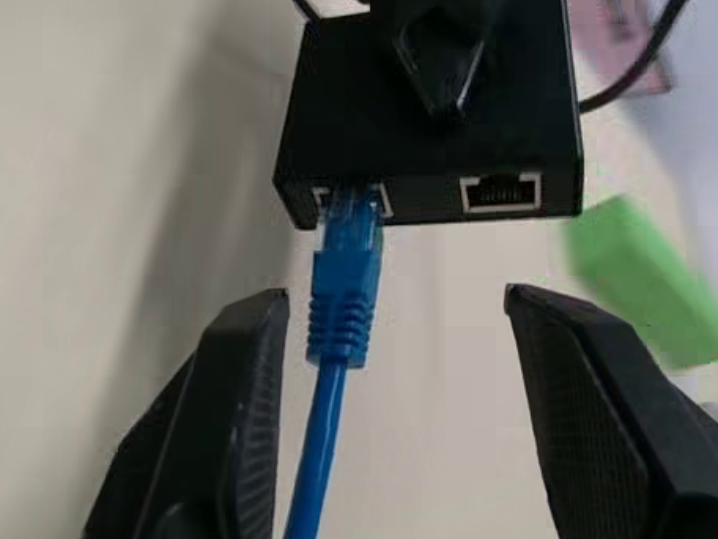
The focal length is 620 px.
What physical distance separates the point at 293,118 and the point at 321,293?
4.7 centimetres

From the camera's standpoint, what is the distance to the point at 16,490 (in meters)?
0.14

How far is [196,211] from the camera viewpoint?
0.20 meters

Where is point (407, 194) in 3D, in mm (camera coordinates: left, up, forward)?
(-11, 17, 140)

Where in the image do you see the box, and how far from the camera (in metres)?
[432,109], 0.125 metres

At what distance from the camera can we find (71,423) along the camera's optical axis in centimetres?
15.0

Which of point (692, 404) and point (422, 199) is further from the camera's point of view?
point (422, 199)

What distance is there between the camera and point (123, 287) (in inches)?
6.80

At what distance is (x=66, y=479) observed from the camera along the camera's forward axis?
5.74 inches

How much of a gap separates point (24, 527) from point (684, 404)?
0.447 ft

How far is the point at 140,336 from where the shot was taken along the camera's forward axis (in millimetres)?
173

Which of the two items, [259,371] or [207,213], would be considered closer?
[259,371]

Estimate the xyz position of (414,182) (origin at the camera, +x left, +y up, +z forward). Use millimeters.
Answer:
(-12, 19, 135)

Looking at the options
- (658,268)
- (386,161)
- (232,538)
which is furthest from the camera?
(658,268)

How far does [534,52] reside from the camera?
138mm

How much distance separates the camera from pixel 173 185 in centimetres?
20.0

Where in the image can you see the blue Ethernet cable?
(337,320)

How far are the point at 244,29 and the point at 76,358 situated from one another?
6.41 inches

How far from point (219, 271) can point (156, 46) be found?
85 mm
